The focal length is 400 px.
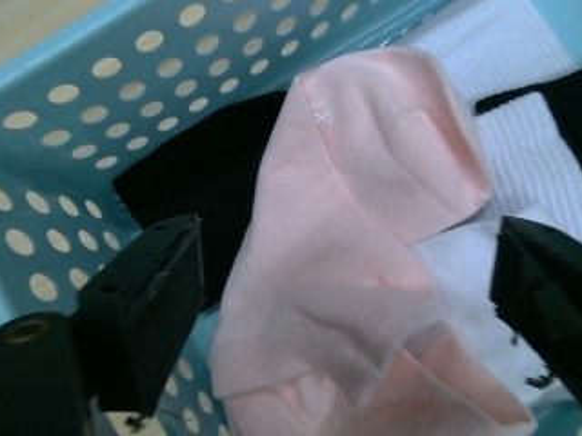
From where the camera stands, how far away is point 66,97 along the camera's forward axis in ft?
0.405

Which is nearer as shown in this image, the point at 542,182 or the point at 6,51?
the point at 542,182

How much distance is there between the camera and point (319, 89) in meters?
0.155

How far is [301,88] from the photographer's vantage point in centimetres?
15.5

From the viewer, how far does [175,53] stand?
13.3 centimetres

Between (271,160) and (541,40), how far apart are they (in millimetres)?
137

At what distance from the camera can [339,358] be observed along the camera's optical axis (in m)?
0.134

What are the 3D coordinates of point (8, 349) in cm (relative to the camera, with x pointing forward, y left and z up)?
(6.0, 4.2, -1.9)

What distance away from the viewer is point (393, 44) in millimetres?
180

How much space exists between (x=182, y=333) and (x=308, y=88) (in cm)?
10.7

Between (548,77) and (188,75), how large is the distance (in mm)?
157

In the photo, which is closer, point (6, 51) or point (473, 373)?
point (473, 373)

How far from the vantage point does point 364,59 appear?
0.154 meters

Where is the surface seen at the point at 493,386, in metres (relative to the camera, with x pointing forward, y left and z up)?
(0.130, -0.069, -0.057)

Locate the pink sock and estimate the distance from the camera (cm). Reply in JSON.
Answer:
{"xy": [355, 237], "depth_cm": 15.1}

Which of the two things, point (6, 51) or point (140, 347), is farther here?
point (6, 51)

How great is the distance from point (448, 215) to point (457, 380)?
5.9cm

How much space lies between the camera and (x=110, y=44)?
4.53 inches
